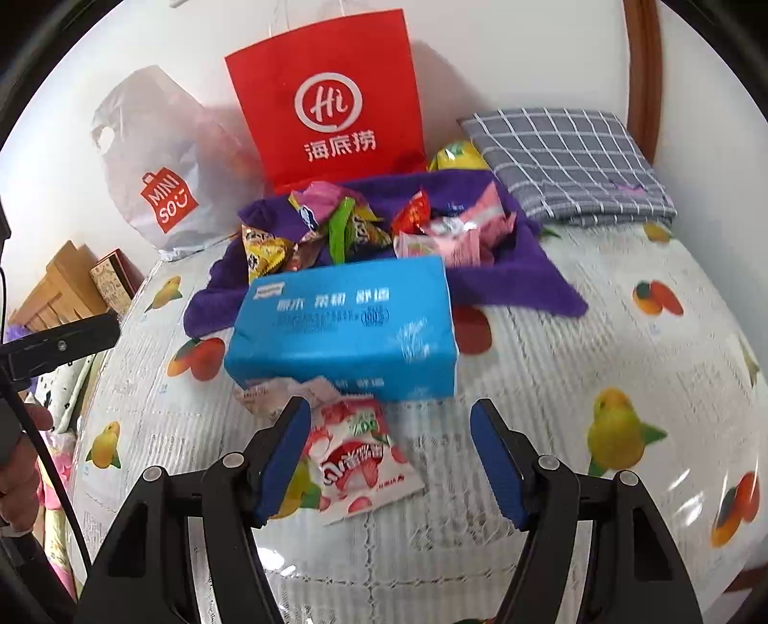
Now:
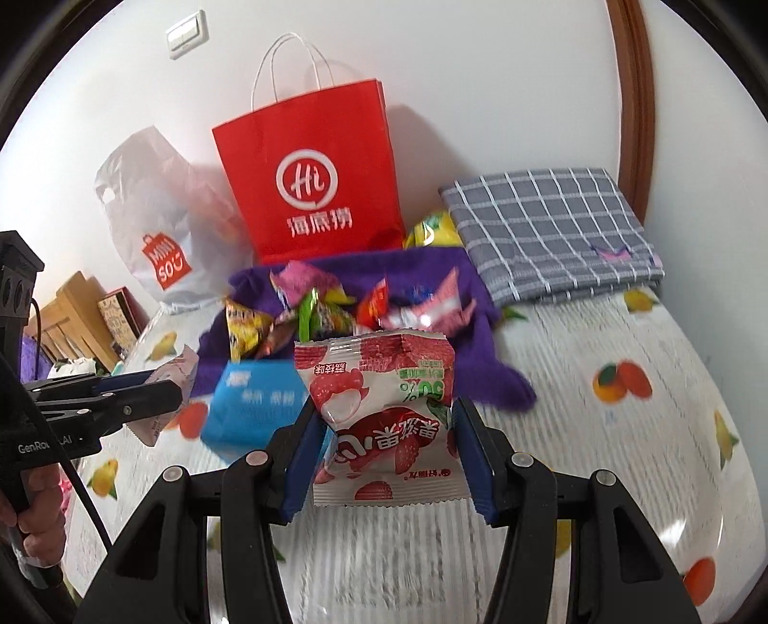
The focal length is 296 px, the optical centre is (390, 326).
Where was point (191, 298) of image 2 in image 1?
[195, 239]
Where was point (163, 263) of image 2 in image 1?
[165, 203]
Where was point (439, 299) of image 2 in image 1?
[483, 206]
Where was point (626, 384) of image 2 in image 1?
[661, 302]
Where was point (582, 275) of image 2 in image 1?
[606, 202]
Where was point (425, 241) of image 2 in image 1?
[449, 166]
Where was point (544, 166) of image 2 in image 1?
[558, 105]
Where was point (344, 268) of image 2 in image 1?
[368, 190]
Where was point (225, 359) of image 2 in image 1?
[244, 286]
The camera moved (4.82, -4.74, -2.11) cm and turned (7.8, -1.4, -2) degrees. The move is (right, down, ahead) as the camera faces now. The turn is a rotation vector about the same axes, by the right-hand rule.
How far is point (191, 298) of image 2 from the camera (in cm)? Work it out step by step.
Match in image 1: (195, 239)
Lens distortion: too large to triangulate
Depth by eye ≈ 43.0 cm
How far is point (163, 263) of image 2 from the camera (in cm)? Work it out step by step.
Match in image 1: (165, 203)
Lens distortion: too large to triangulate
Depth by eye ≈ 37.6 cm
